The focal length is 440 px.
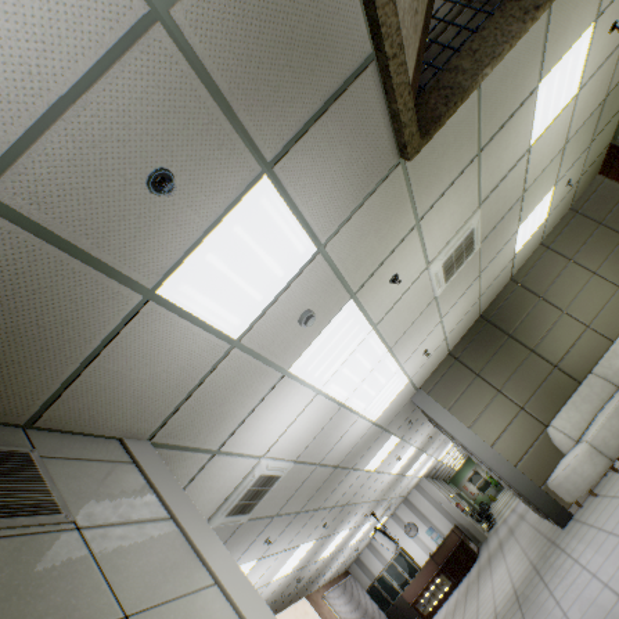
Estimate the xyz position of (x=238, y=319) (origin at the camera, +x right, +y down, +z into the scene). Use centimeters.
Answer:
(-51, 7, 333)

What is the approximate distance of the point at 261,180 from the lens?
2.68m

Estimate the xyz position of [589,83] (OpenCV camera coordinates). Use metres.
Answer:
(3.67, -2.96, 5.52)

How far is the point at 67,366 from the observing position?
2.52m

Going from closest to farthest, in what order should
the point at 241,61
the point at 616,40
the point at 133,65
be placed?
the point at 133,65
the point at 241,61
the point at 616,40

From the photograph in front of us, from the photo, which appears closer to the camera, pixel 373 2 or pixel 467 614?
pixel 373 2

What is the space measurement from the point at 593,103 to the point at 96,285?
276 inches

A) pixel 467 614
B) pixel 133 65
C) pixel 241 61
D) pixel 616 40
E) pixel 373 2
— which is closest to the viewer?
pixel 133 65

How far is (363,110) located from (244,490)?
4.30 meters

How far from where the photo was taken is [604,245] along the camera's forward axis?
27.7ft

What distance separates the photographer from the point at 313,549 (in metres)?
10.7

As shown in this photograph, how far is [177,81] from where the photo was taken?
1995 mm

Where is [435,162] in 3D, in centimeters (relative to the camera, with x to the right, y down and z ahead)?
(116, -135, 397)

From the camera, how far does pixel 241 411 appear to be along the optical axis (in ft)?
13.8

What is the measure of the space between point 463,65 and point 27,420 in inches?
157

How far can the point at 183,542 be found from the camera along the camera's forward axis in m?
2.75

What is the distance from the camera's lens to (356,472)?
920cm

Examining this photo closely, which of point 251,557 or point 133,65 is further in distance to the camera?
point 251,557

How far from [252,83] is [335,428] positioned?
17.0 feet

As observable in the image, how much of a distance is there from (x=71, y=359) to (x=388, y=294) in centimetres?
333

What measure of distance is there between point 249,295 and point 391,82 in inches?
68.1

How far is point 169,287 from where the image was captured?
8.80 ft

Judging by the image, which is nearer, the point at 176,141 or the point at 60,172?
the point at 60,172
